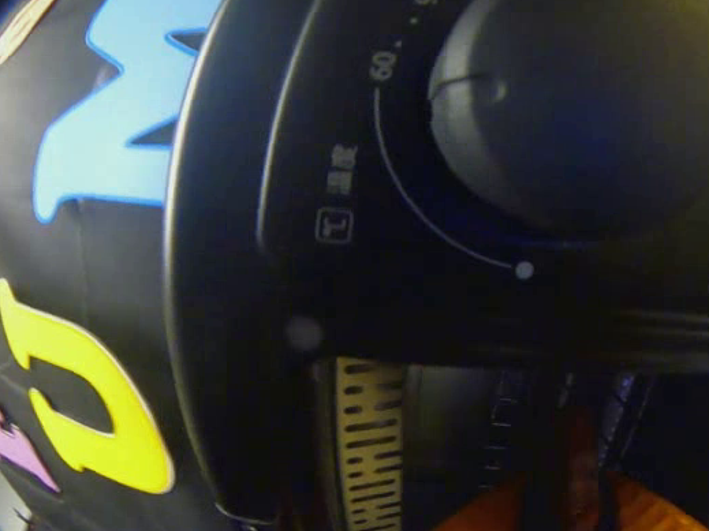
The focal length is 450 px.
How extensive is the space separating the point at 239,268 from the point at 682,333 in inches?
2.80

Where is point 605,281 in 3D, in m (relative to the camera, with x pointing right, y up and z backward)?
(0.036, -0.002, -0.055)

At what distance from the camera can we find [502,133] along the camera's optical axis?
4.7cm

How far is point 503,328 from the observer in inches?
2.31

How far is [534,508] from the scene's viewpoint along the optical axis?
9.3cm

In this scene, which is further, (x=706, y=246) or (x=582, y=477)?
(x=582, y=477)

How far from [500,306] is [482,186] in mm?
19

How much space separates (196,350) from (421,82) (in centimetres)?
5.2

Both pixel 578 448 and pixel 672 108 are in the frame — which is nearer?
pixel 672 108

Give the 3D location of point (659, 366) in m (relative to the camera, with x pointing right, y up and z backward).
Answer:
(0.050, -0.020, -0.059)

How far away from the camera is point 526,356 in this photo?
5.9 cm

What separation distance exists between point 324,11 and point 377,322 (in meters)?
0.050

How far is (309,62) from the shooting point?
0.174ft

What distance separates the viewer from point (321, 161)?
0.055 metres

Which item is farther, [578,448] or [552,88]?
[578,448]

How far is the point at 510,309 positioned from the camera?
0.190 ft

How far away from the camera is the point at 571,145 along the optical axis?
0.148ft

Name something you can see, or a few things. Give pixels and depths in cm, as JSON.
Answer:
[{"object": "oven", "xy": [555, 149], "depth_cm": 4.6}]
